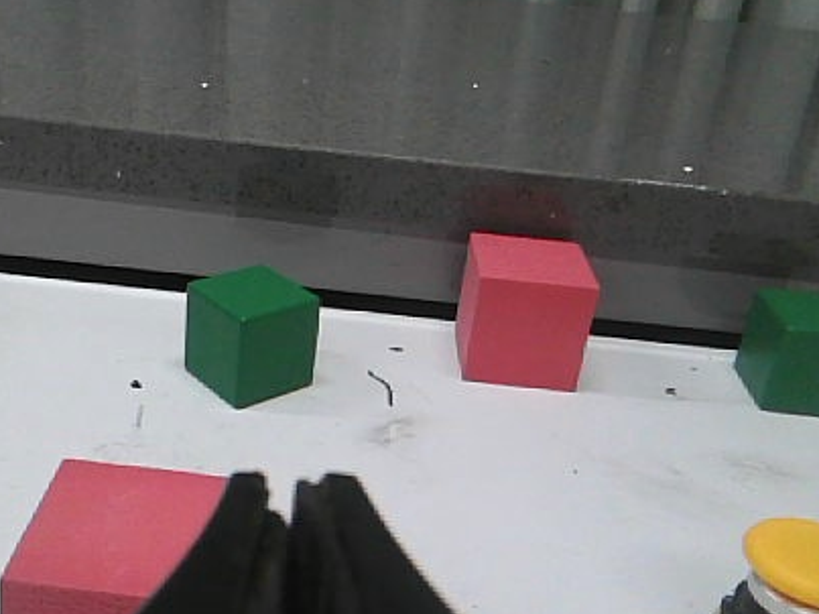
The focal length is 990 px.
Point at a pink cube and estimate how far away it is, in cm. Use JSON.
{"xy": [531, 291], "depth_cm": 49.4}
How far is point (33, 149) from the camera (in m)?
0.56
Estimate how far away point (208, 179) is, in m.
0.56
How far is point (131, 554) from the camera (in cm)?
28.7
